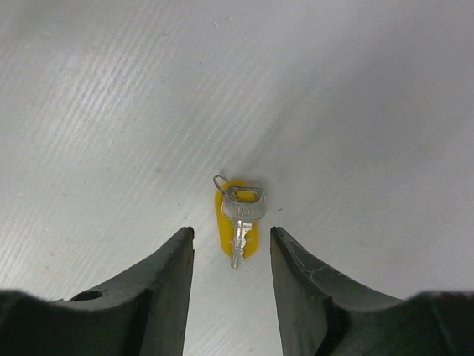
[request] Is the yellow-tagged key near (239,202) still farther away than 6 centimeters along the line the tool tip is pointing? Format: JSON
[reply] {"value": false}
